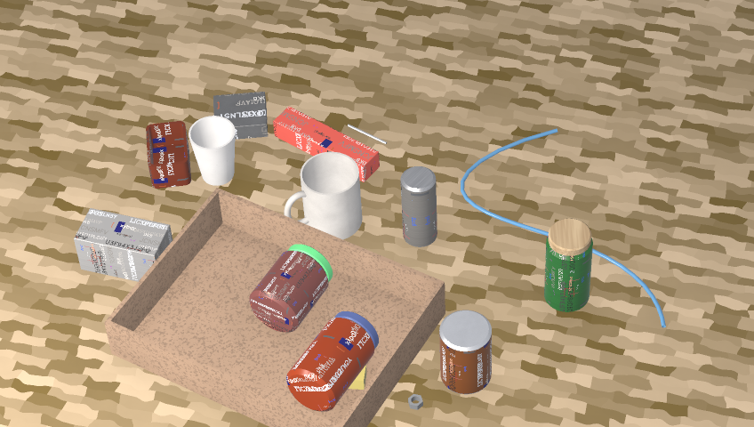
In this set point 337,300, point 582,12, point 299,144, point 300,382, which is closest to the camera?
point 300,382

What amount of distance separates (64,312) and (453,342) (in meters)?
0.615

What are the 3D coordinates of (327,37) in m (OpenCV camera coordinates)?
(-0.084, -0.300, 3.278)

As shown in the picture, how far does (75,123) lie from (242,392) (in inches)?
26.65

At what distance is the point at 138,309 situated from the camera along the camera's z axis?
9.362ft

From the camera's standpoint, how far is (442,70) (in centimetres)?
321.3

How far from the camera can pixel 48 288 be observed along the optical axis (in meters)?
2.932

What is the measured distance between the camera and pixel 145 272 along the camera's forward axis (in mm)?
2910

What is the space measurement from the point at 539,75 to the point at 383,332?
59.7 centimetres

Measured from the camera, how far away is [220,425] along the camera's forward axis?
275.0cm

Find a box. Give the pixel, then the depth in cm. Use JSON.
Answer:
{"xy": [120, 244], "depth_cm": 288.9}

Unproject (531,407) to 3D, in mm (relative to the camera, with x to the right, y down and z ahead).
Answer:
(221, 278, 2749)

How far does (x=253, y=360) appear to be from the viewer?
282.1cm

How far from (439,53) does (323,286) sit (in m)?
0.576

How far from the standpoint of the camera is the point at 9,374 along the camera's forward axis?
2.826 meters

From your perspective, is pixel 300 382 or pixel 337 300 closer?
pixel 300 382

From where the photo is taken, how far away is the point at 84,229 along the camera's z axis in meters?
2.912

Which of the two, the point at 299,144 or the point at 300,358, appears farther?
the point at 299,144

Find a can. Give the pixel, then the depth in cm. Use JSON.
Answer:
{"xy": [419, 206], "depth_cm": 288.2}
